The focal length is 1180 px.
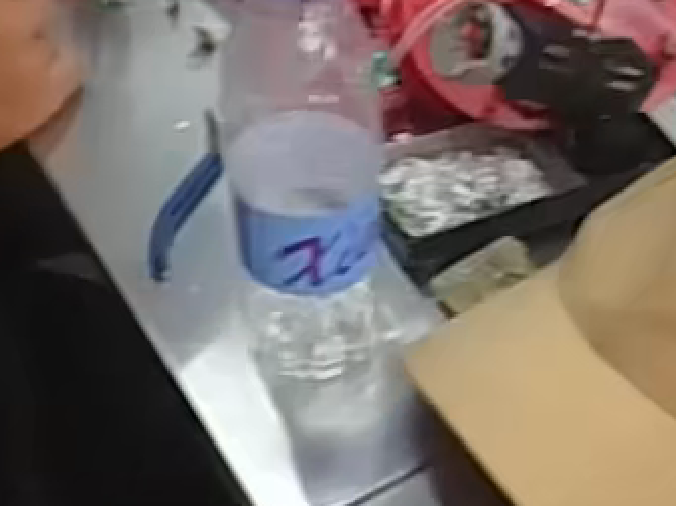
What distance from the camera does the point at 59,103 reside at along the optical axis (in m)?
0.672

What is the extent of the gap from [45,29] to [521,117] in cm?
27.1

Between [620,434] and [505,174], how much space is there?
194 mm

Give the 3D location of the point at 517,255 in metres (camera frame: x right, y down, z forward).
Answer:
(0.088, 0.001, 0.569)

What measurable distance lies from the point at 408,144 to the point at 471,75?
0.087 m

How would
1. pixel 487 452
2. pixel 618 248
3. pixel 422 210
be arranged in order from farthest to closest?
pixel 422 210 > pixel 618 248 > pixel 487 452

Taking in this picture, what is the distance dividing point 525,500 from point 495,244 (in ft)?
0.565

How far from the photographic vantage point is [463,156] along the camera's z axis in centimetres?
61.8

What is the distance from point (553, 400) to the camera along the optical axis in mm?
459

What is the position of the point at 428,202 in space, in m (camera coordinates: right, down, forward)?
(0.047, -0.026, 0.599)

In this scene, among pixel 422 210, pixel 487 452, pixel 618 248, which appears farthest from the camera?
pixel 422 210

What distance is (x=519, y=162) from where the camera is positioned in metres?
0.614

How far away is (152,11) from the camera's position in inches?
29.74

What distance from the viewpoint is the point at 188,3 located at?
751 millimetres

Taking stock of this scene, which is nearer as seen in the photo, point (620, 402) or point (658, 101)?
point (620, 402)

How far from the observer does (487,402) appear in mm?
461

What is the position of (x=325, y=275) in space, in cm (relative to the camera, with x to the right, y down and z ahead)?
(-0.4, 0.9, 49.5)

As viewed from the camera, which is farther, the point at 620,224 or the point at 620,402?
the point at 620,224

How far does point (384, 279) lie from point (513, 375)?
122mm

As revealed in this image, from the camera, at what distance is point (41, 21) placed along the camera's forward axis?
0.671 m

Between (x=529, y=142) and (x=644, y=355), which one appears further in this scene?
(x=529, y=142)

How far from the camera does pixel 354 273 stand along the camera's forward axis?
0.503 metres

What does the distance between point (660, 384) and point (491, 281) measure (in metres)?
0.116
